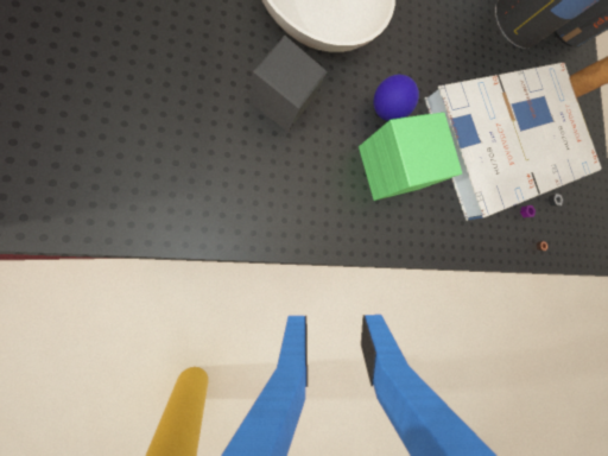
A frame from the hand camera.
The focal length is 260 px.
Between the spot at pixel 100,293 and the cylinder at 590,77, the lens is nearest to the cylinder at 590,77.
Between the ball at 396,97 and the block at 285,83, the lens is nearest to the block.
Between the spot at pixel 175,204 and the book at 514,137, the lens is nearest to the spot at pixel 175,204.
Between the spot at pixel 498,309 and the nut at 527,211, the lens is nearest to the nut at 527,211.
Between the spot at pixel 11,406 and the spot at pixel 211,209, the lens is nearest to the spot at pixel 211,209.
